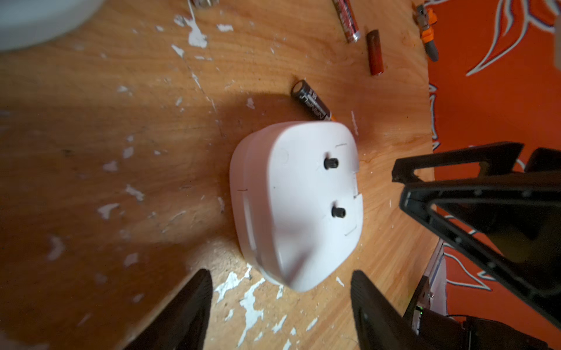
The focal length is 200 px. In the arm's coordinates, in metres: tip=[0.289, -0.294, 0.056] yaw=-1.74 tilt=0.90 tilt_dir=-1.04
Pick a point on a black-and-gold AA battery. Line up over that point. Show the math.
Black-and-gold AA battery: at (304, 94)
Where the gripper would land: (278, 277)
Error right in the picture ≈ 0.045 m
Error up in the picture ≈ 0.107 m
Picture right, in the arm's axes = (cos(yaw), sin(yaw)) = (cos(-1.74), sin(-1.74)) = (-0.168, -0.986)
Picture up, in the arm's axes = (-sin(yaw), cos(yaw)) = (0.986, -0.168)
Move = error right * picture right + error up * picture up = 0.045 * (-0.168, -0.986) + 0.107 * (0.986, -0.168) = (0.098, -0.062) m
New position = tip + move = (0.289, -0.294) + (0.098, -0.062) = (0.387, -0.356) m
Length of the move = sqrt(0.098^2 + (-0.062)^2) = 0.116 m
Lined up before the move (within 0.02 m)? 0.116 >= 0.02, so no
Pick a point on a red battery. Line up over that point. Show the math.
Red battery: at (345, 13)
Where the gripper would land: (278, 277)
Error right in the picture ≈ 0.107 m
Error up in the picture ≈ 0.203 m
Picture right, in the arm's axes = (cos(yaw), sin(yaw)) = (cos(-1.74), sin(-1.74)) = (-0.168, -0.986)
Picture up, in the arm's axes = (-sin(yaw), cos(yaw)) = (0.986, -0.168)
Move = error right * picture right + error up * picture up = 0.107 * (-0.168, -0.986) + 0.203 * (0.986, -0.168) = (0.182, -0.140) m
New position = tip + move = (0.289, -0.294) + (0.182, -0.140) = (0.471, -0.434) m
Length of the move = sqrt(0.182^2 + (-0.140)^2) = 0.230 m
Lined up before the move (within 0.02 m)? 0.230 >= 0.02, so no
